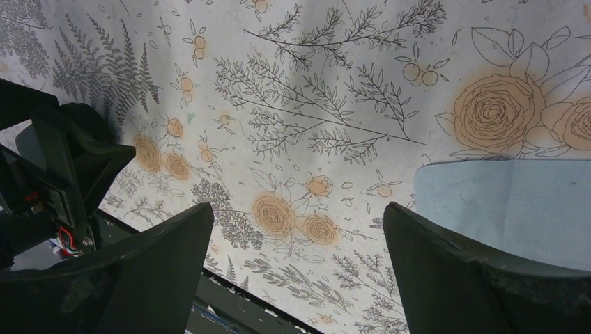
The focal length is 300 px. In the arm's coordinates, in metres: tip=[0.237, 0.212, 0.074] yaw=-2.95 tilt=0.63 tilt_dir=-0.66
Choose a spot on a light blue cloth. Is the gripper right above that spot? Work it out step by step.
Light blue cloth: pixel (513, 203)
Spot straight below the gripper: (342, 160)
Offset right in the picture: about 0.103 m
Offset up in the picture: about -0.011 m
Picture right, in the arm's axes = (cos(yaw), sin(yaw)) = (cos(-2.95), sin(-2.95)) = (-0.982, -0.190)
Picture up, in the arm's axes = (-sin(yaw), cos(yaw)) = (0.190, -0.982)
Move = offset right * picture right + offset up * picture up = 0.103 * (-0.982, -0.190) + (-0.011) * (0.190, -0.982) = (-0.103, -0.009) m
Goal = tip + move = (0.237, 0.212) + (-0.103, -0.009) = (0.134, 0.203) m
Distance to move = sqrt((-0.103)^2 + (-0.009)^2) = 0.103 m
Lined up (within 0.02 m)? 0.103 >= 0.02, so no
